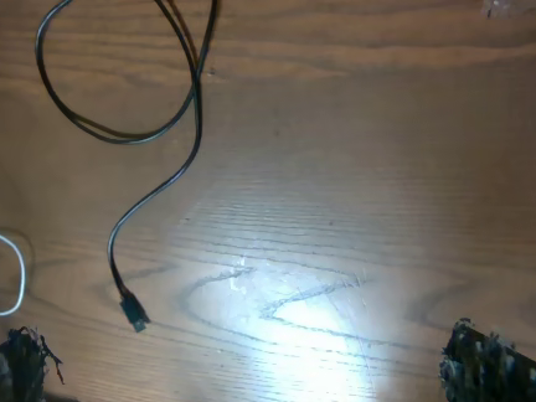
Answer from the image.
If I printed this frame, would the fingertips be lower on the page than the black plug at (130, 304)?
yes
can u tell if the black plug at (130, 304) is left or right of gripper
left
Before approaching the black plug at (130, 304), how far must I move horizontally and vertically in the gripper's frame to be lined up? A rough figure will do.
0.12 m to the left, then 0.20 m down
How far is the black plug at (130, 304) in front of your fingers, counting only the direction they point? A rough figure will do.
0.29 m
